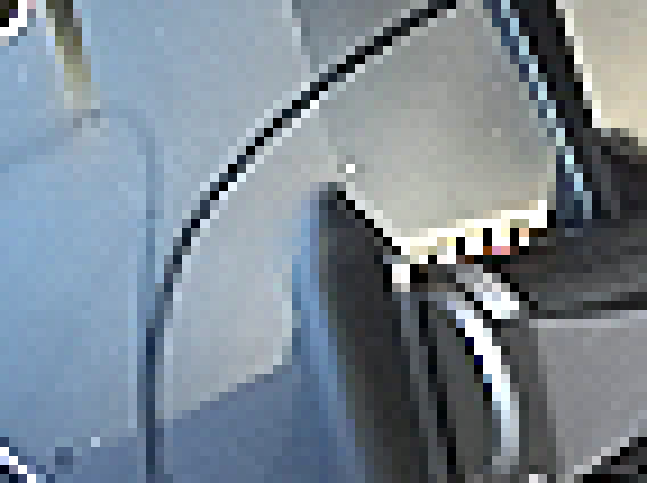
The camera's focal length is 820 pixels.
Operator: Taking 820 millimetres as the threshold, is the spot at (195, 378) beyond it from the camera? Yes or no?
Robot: No
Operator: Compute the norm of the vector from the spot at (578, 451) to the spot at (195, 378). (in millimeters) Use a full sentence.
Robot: A string stretched from the spot at (578, 451) to the spot at (195, 378) would measure 184 millimetres.
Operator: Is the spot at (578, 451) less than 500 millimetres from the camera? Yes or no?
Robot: Yes
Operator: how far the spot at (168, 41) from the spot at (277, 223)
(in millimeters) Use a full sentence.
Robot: The spot at (168, 41) and the spot at (277, 223) are 113 millimetres apart.
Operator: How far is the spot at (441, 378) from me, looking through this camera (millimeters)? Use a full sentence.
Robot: As far as I can tell, the spot at (441, 378) is 405 millimetres from the camera.
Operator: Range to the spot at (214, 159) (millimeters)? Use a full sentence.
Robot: Relative to the camera, the spot at (214, 159) sits at a depth of 434 millimetres.
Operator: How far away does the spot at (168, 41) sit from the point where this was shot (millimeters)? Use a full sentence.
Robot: From where the picture was taken, the spot at (168, 41) is about 438 millimetres away.
